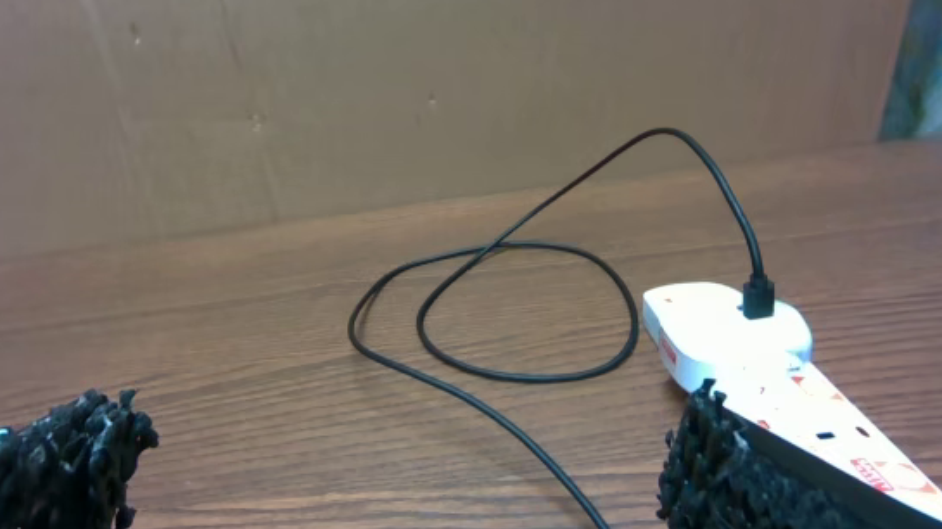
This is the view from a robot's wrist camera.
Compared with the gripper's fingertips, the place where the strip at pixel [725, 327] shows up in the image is higher.
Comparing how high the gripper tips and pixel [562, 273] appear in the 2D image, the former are lower.
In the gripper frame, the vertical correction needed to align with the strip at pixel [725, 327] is 4 inches down.
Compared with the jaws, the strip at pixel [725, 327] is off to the right.
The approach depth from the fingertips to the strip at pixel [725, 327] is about 7 inches.
